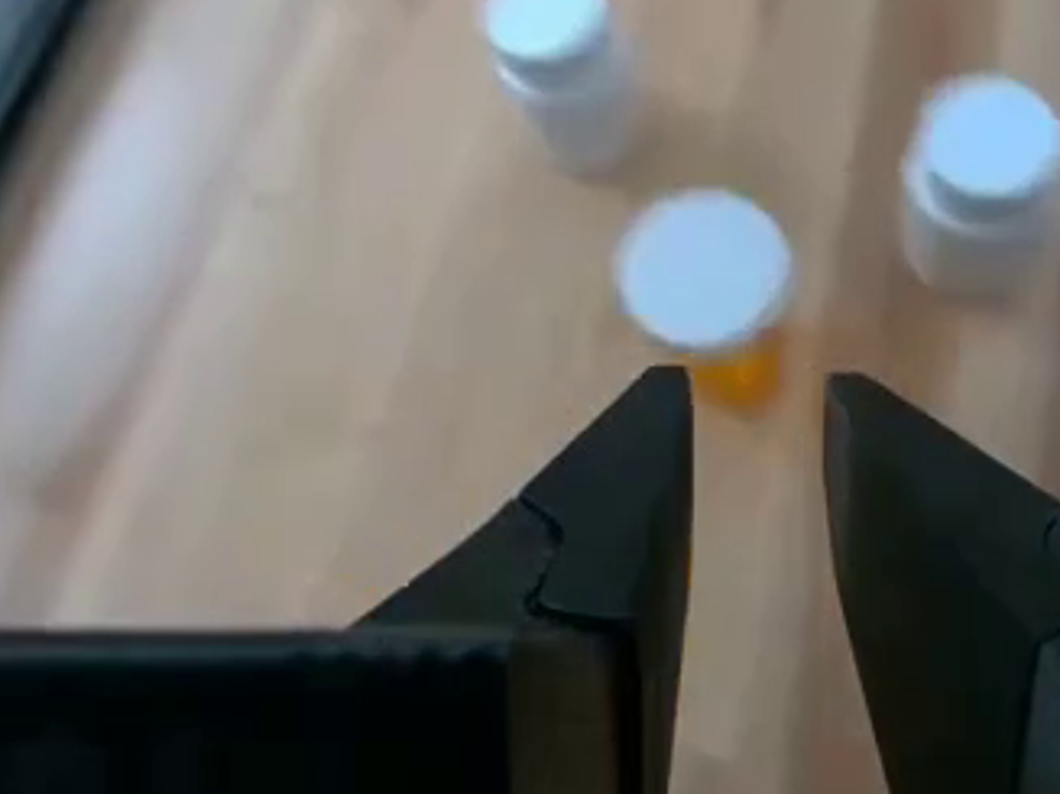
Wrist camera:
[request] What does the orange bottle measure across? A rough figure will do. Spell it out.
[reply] four centimetres
